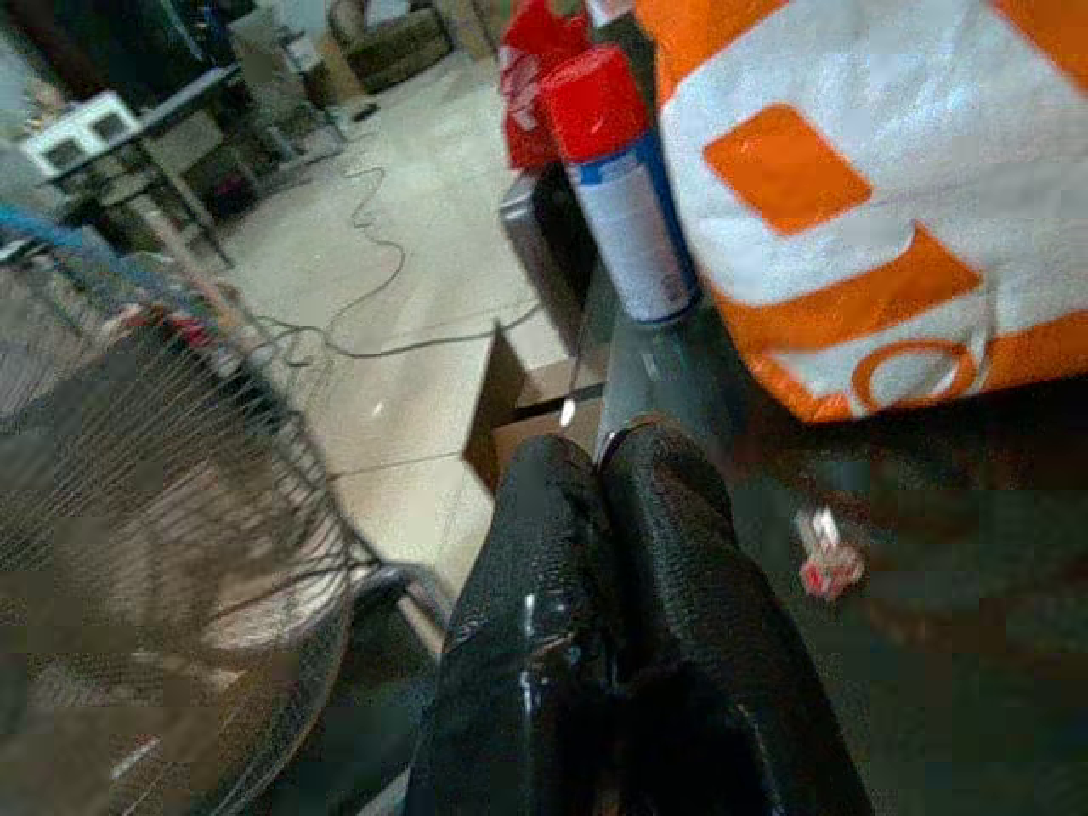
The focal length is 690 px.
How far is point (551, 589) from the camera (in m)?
0.061
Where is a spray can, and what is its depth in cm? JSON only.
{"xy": [628, 189], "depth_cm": 44.6}
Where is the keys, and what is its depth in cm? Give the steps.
Position in the image: (825, 555)
Edges: (807, 554), (859, 550)
Span in the image = √((859 - 807)² + (554 - 550)²) = 52 px
Actual span ≈ 2.3 cm
Distance = focal length × actual span / span in the image = 690 × 2.3 / 52 = 30.5 cm
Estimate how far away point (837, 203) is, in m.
0.283
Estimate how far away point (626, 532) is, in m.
0.073
